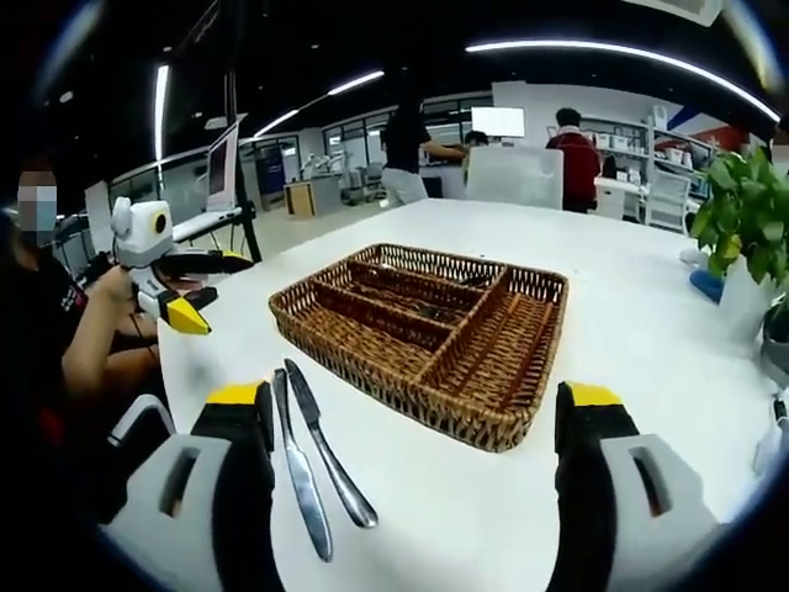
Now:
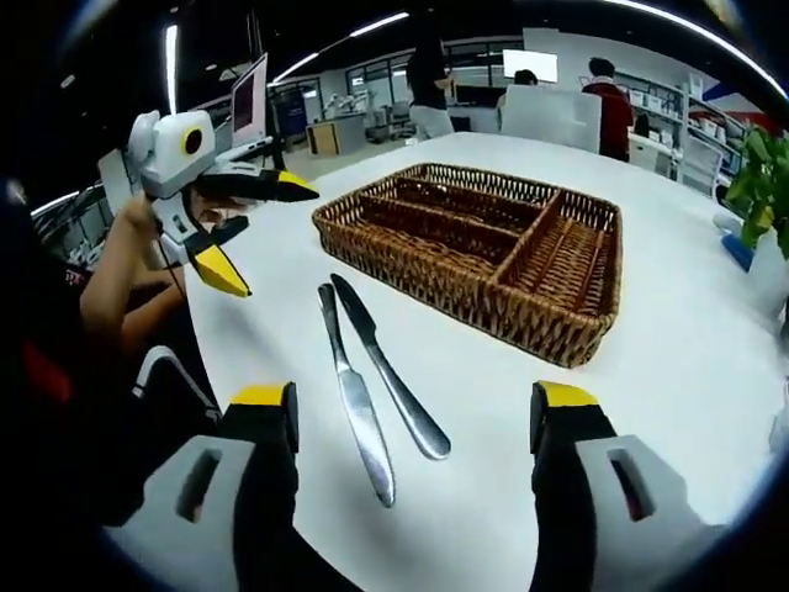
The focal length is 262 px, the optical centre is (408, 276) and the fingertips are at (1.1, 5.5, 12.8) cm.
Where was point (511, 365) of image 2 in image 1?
[437, 451]
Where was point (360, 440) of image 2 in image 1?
[303, 507]
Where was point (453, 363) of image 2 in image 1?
[383, 448]
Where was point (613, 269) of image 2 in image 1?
[548, 354]
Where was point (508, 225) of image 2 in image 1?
[450, 310]
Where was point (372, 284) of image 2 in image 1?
[320, 371]
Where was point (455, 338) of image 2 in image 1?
[388, 425]
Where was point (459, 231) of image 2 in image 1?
[399, 322]
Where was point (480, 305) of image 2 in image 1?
[407, 398]
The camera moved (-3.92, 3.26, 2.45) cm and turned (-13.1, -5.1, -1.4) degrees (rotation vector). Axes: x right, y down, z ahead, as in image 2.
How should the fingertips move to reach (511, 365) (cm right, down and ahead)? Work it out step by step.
Match in image 1: (437, 451)
Lens distortion: too large to triangulate
Estimated depth ≈ 18.0 cm
Right of the camera ≈ 7.8 cm
Down from the camera ≈ 6.8 cm
Offset = (right, down, depth) − fingertips = (7.8, 6.8, 18.0) − (1.1, 5.5, 12.8) = (6.7, 1.3, 5.2) cm
Between the fingers? no
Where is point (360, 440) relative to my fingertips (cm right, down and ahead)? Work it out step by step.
Match in image 1: (303, 507)
Lens distortion: too large to triangulate
Estimated depth ≈ 14.7 cm
Right of the camera ≈ -3.2 cm
Down from the camera ≈ 10.9 cm
Offset = (right, down, depth) − fingertips = (-3.2, 10.9, 14.7) − (1.1, 5.5, 12.8) = (-4.3, 5.4, 1.9) cm
Between the fingers? no
